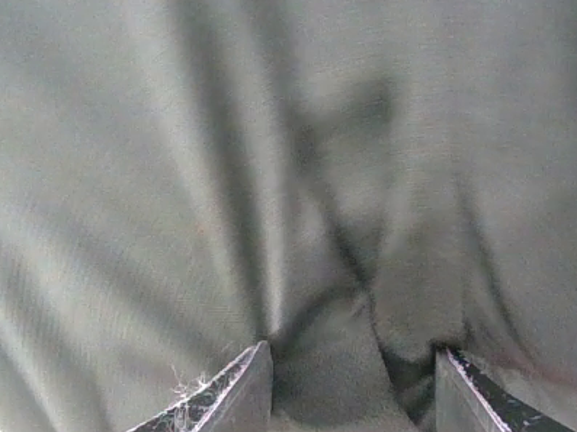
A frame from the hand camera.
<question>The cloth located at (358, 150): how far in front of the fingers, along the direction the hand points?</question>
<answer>0.035 meters</answer>
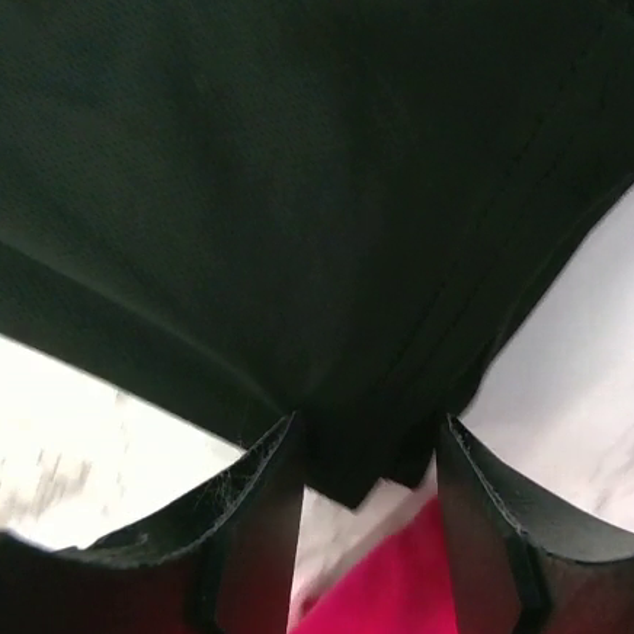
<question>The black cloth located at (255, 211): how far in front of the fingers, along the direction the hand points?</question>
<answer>0.026 meters</answer>
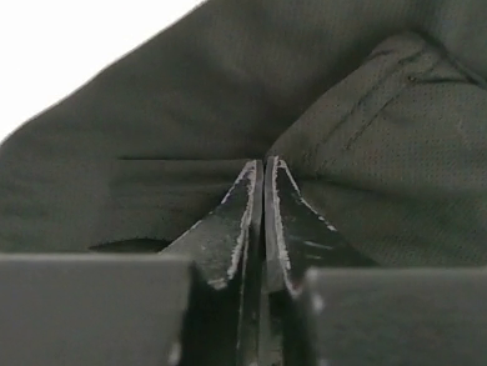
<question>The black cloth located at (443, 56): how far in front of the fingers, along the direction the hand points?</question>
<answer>0.032 meters</answer>
